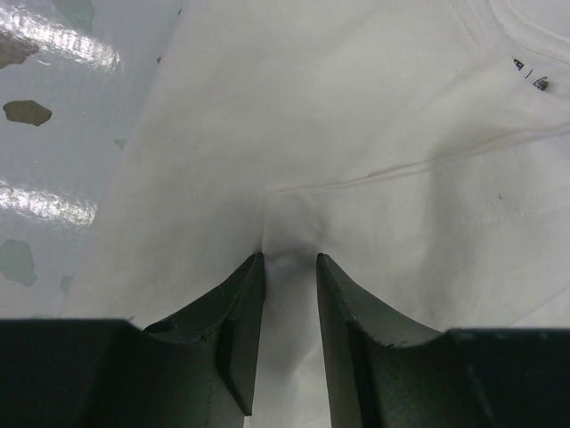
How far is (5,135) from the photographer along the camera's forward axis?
0.12 meters

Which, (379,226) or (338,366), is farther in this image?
(379,226)

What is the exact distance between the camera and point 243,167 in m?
0.13

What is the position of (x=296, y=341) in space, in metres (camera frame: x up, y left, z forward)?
(-0.053, -0.002, 0.154)

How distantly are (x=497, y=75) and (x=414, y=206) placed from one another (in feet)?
0.21

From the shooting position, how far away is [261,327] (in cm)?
15.0

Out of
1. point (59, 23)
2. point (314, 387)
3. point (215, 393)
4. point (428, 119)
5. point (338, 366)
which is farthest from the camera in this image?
point (314, 387)

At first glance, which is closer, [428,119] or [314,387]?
[428,119]

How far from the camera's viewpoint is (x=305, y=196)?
0.14 meters

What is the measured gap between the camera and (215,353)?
0.06 m

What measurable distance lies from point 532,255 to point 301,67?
126 mm

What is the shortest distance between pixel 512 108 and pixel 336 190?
85mm

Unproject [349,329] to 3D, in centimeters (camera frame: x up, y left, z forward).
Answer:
(-2.2, -1.2, 7.1)

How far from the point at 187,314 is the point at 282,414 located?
0.364 ft

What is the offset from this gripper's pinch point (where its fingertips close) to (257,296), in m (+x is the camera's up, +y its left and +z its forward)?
(-0.010, 0.011, -0.023)

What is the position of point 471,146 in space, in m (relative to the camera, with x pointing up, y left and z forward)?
(0.031, -0.075, 0.146)

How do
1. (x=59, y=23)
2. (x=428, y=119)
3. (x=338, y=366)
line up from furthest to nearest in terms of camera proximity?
(x=428, y=119)
(x=59, y=23)
(x=338, y=366)

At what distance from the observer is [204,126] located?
12.4 cm

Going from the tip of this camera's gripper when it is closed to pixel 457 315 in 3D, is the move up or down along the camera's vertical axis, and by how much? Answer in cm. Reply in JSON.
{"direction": "down", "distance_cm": 2.4}

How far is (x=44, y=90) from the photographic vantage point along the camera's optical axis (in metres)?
0.12

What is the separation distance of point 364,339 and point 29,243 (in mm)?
133

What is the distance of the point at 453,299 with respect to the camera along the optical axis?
150mm

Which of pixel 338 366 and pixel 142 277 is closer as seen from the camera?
pixel 338 366

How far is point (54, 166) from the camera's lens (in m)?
0.12

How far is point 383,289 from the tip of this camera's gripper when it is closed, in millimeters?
44

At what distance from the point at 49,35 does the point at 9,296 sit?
3.87 inches

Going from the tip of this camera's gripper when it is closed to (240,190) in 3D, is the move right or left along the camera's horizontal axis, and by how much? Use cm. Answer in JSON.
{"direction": "left", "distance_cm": 1.8}
